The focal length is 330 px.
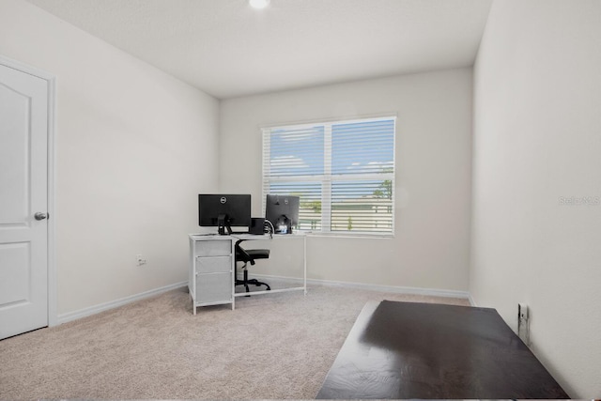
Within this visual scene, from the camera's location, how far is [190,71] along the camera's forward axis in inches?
173

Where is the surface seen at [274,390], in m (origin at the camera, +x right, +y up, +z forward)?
(-0.16, -1.17, 2.04)

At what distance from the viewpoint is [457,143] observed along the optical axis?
4.18 metres

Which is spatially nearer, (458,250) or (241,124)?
(458,250)

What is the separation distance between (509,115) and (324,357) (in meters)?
2.13

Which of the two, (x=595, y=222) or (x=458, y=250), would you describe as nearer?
(x=595, y=222)

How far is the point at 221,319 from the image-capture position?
11.0 ft

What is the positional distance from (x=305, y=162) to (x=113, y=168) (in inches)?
100

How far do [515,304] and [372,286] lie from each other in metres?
2.65

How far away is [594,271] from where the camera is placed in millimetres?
1059

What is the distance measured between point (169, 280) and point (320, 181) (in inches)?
99.8

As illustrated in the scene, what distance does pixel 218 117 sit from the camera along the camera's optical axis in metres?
5.48

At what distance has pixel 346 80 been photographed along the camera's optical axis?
15.2 feet

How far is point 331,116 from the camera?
4770mm

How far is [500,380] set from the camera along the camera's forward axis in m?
1.20

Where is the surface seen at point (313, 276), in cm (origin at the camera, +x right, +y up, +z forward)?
(19, -112, 488)

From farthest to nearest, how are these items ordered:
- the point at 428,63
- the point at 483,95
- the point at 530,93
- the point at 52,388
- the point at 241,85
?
the point at 241,85 → the point at 428,63 → the point at 483,95 → the point at 52,388 → the point at 530,93

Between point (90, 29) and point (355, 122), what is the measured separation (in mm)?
3267

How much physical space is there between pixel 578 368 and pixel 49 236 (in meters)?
3.87

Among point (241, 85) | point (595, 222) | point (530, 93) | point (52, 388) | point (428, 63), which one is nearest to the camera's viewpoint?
point (595, 222)

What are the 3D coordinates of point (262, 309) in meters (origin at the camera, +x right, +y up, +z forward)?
(-0.43, -1.22, 3.70)

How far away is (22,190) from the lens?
2.91 metres

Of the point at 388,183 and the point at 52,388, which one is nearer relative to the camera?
the point at 52,388
